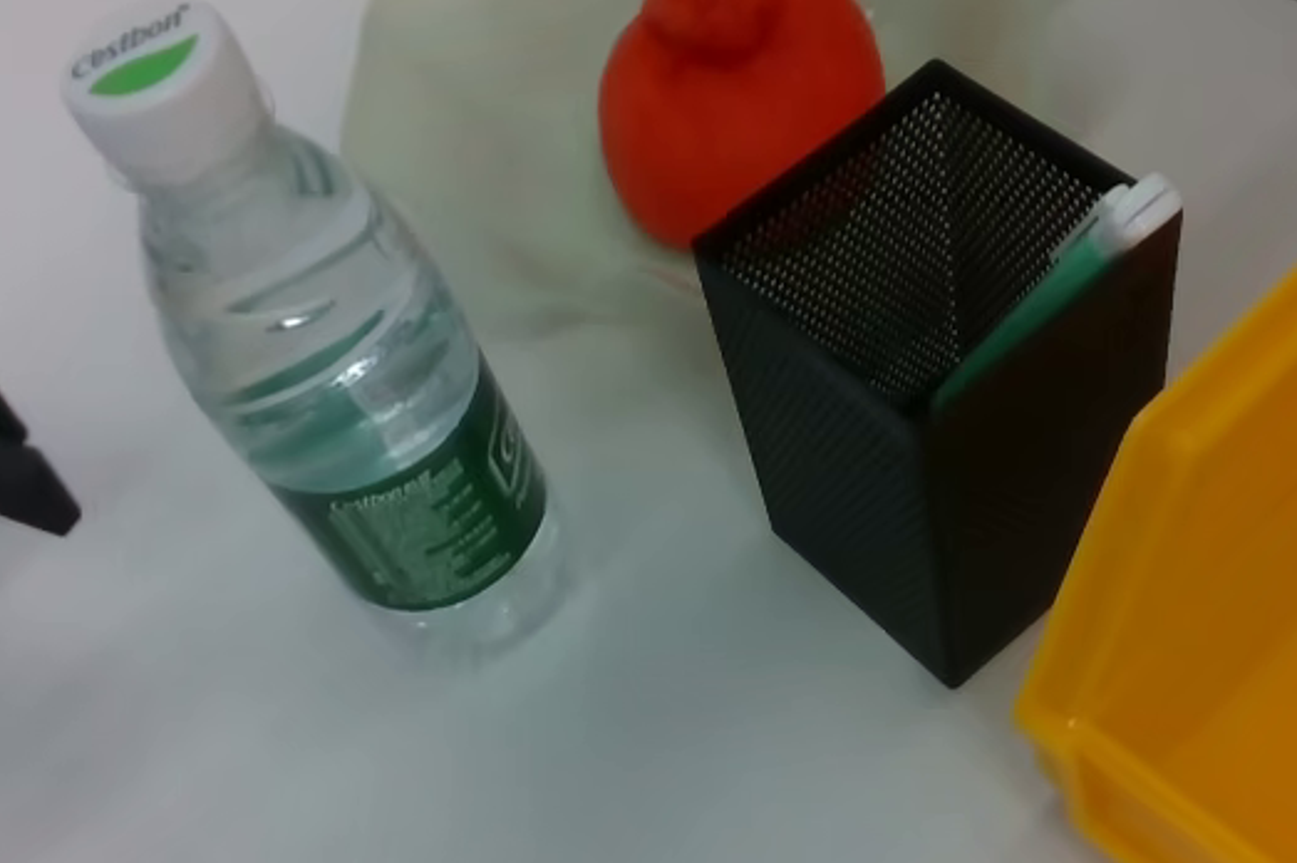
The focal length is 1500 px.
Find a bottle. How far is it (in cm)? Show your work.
Location: (321, 343)
Opposite edges: (206, 410), (421, 250)
Size in the image = √((421 - 206)² + (410 - 250)²) = 268 px
Actual size ≈ 5.7 cm
Depth = focal length · actual size / size in the image = 1500 · 5.7 / 268 = 31.9 cm
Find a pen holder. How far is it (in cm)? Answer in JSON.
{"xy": [861, 274], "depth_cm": 35.4}
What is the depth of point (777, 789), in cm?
36.9
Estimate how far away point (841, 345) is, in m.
0.364
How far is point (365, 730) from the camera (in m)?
0.401
